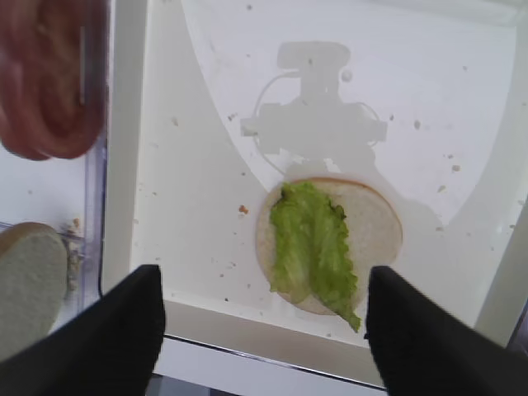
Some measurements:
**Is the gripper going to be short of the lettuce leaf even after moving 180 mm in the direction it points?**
Nope.

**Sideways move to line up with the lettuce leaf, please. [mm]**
28 right

